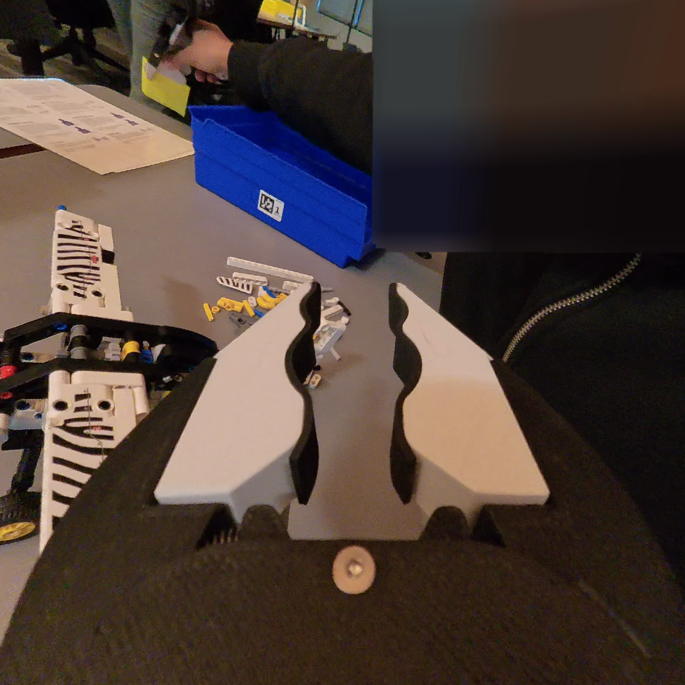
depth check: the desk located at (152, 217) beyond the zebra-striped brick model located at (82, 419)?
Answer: yes
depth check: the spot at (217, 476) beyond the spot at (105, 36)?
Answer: no
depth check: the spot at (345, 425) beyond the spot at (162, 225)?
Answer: no
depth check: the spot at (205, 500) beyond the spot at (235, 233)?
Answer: no
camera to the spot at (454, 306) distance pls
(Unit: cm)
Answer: 36.6 cm
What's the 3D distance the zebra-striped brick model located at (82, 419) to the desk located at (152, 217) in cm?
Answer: 35.7 cm
